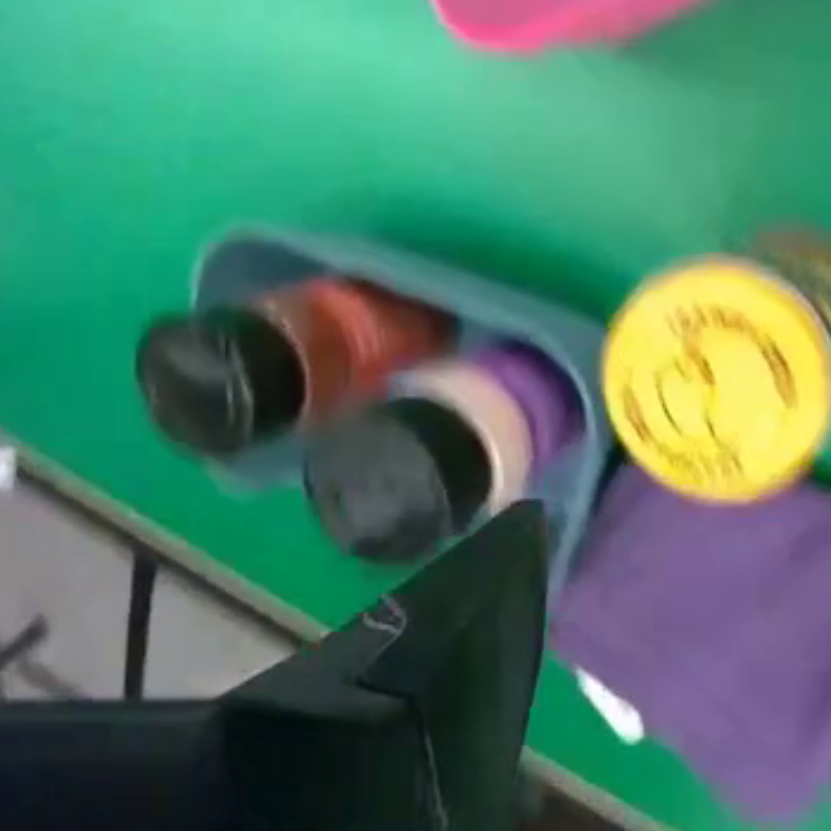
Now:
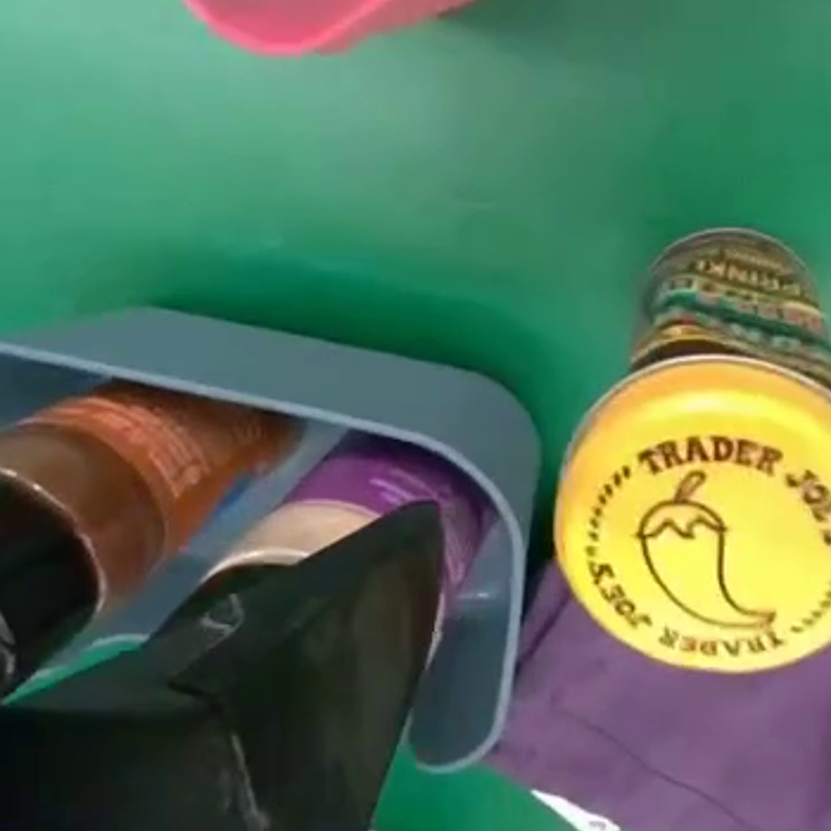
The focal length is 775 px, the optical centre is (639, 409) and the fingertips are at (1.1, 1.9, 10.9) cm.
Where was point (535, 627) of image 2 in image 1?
[600, 527]
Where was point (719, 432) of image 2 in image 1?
[723, 306]
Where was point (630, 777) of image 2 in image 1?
[651, 671]
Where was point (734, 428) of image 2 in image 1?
[734, 305]
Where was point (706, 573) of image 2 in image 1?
[697, 408]
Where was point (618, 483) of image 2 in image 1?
[648, 335]
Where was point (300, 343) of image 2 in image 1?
[467, 274]
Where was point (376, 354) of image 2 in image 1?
[521, 291]
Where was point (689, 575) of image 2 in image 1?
[686, 408]
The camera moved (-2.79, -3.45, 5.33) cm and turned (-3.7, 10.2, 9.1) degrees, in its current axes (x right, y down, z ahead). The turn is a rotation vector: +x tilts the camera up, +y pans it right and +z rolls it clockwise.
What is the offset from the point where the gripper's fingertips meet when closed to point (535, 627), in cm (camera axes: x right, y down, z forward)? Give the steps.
In image 1: (600, 527)
Lens distortion: small
Without the rotation = (600, 527) rotated by (3.7, -10.2, -9.1) degrees = (476, 494)
Parallax in y = 494 - 627 = -133 px
Pixels from centre = 494 - 409 = 85 px
Depth = (focal length * move down - pixels from centre * move ahead) / parallax = (775 * (-3.45) - 85 * 5.33) / (-133) = (-2673.75 - 453.05) / (-133) = -3126.8 / (-133) = 23.5 cm
Right of the camera = (x - centre x) * depth / focal length = (535 - 639) * 23.5 / 775 = -3.2 cm
Down from the camera = (y - centre y) * depth / focal length = (627 - 409) * 23.5 / 775 = 6.6 cm
From the fingertips = (right, down, depth) - fingertips = (-3.2, 6.6, 23.5) - (1.1, 1.9, 10.9) = (-4.3, 4.7, 12.6) cm
Between the fingers? no
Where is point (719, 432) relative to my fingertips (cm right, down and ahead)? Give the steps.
In image 1: (723, 306)
Lens distortion: small
Without the rotation = (723, 306) rotated by (3.7, -10.2, -9.1) degrees = (564, 254)
Parallax in y = 254 - 432 = -178 px
Pixels from centre = 254 - 409 = -155 px
Depth = (focal length * move down - pixels from centre * move ahead) / parallax = (775 * (-3.45) - (-155) * 5.33) / (-178) = (-2673.75 - (-826.15)) / (-178) = -1847.6 / (-178) = 10.4 cm
Right of the camera = (x - centre x) * depth / focal length = (719 - 639) * 10.4 / 775 = 1.1 cm
Down from the camera = (y - centre y) * depth / focal length = (432 - 409) * 10.4 / 775 = 0.3 cm
From the fingertips = (right, down, depth) - fingertips = (1.1, 0.3, 10.4) - (1.1, 1.9, 10.9) = (0.0, -1.6, -0.5) cm
Between the fingers? maybe
